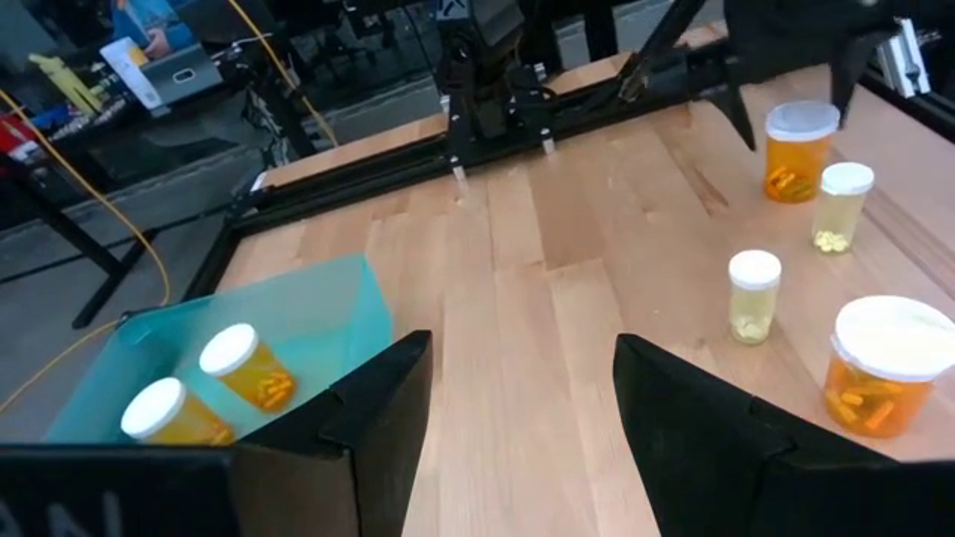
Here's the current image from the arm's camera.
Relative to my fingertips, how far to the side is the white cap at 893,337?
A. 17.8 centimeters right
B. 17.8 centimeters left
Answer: A
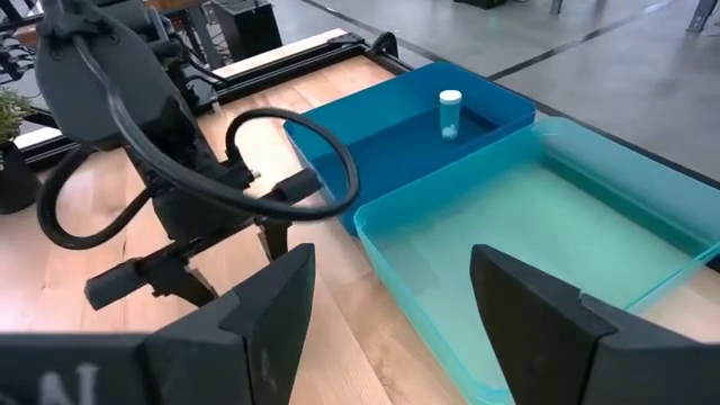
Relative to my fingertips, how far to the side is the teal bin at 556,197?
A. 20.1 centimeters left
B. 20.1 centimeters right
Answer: B
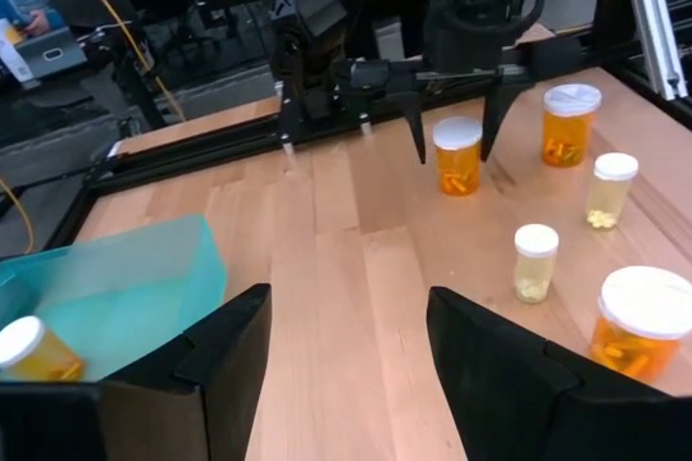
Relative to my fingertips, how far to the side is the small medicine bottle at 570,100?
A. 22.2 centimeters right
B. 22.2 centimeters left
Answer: A
